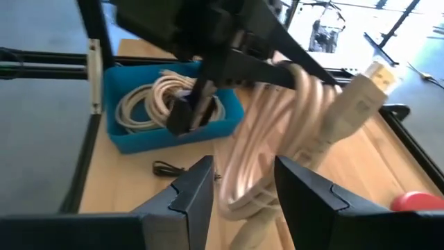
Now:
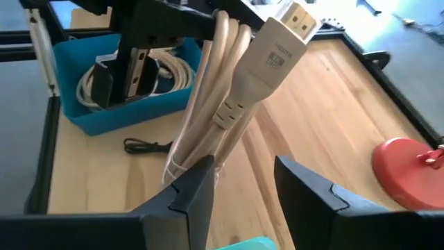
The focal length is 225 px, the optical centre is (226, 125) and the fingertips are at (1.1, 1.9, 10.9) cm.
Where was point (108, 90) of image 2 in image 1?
[185, 121]
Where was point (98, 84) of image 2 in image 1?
[177, 115]
